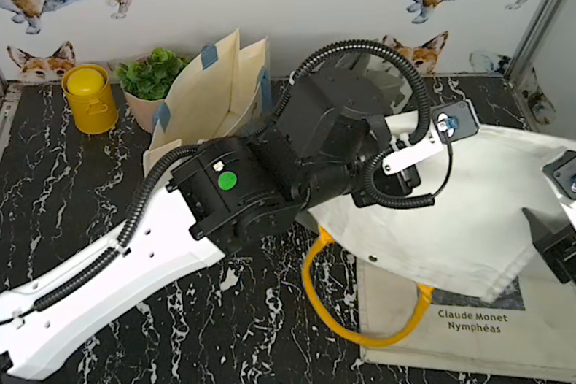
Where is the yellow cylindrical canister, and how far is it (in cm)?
(92, 104), 108.1 cm
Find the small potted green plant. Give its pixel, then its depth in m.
(146, 83), 1.045 m
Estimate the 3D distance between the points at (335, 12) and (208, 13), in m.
0.27
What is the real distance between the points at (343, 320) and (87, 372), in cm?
41.5
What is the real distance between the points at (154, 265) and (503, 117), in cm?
101.3
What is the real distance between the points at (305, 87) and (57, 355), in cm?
28.0
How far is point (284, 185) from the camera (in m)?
0.44
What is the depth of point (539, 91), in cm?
121.3
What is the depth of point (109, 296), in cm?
41.0
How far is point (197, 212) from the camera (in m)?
0.41
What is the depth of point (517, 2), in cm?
113.9
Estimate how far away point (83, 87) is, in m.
1.08
